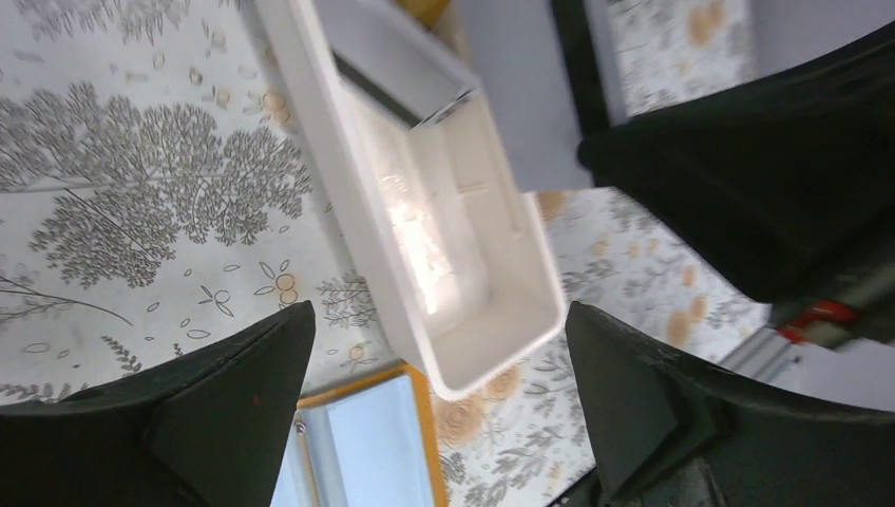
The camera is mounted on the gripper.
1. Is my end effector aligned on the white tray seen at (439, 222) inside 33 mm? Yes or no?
no
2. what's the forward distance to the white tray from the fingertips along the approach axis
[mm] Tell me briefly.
Around 121 mm forward.
